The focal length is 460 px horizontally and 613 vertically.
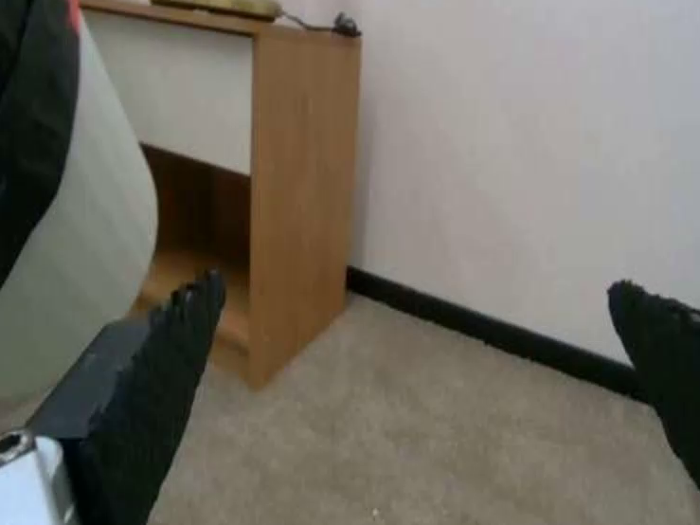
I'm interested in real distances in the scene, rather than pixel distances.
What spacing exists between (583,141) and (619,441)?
40.4 cm

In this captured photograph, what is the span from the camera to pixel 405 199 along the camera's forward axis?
1010 mm

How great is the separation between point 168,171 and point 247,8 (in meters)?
0.38

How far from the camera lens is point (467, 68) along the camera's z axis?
90.2 cm

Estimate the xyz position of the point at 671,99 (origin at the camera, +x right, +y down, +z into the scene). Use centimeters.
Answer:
(53.9, -20.5, 74.9)

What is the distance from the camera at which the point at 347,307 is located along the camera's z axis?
1.04 meters

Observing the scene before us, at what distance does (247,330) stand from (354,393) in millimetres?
202

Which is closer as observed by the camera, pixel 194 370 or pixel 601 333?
pixel 194 370

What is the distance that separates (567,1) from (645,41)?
13.8 cm

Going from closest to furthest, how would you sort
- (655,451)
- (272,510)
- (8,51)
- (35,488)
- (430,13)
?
(35,488), (8,51), (272,510), (655,451), (430,13)

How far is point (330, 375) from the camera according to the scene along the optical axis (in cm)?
84.1

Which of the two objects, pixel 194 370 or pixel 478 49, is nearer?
pixel 194 370

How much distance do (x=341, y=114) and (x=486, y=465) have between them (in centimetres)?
53.9

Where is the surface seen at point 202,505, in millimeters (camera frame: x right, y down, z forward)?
(-191, 237, 596)

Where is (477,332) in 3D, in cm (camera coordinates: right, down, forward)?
(27.6, 11.4, 97.8)

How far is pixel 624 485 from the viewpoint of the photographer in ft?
2.23

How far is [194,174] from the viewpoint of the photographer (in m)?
1.09

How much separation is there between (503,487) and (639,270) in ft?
1.37

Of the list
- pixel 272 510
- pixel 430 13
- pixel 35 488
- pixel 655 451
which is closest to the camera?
pixel 35 488

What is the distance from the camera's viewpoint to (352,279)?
3.616 feet

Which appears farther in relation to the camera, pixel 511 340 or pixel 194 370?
pixel 511 340

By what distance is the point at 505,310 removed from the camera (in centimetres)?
94.8

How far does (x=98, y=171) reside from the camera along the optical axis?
0.27 metres
